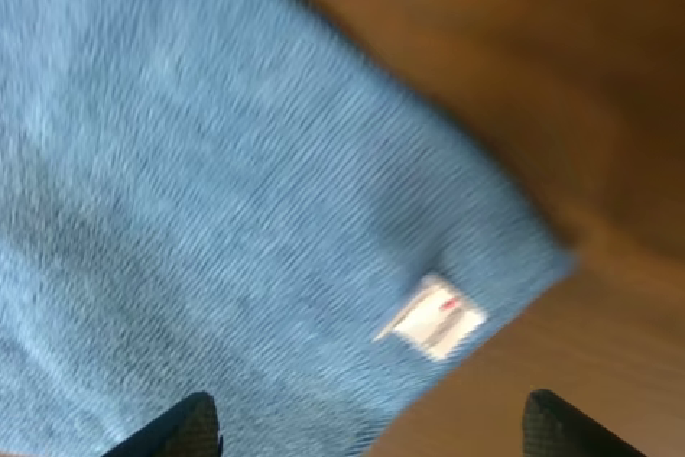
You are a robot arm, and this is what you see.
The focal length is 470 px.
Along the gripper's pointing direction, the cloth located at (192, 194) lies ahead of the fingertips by 2.7 inches.
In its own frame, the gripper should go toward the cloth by 2.1 inches left and 1.1 inches up.
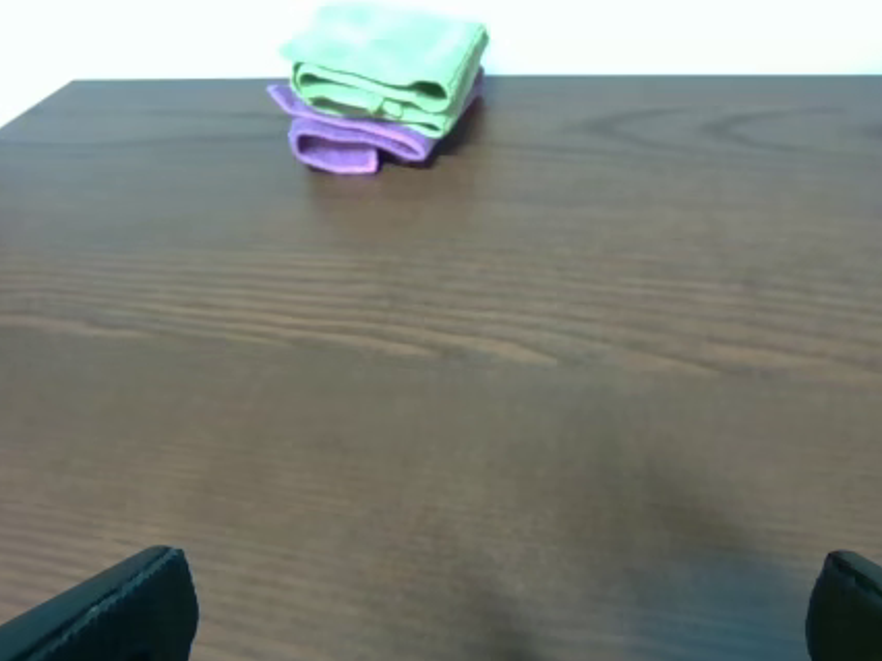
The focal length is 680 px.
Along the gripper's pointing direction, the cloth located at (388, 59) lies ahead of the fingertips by 16.7 inches.
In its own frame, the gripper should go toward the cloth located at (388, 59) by 2.9 inches left and 1.9 inches up.
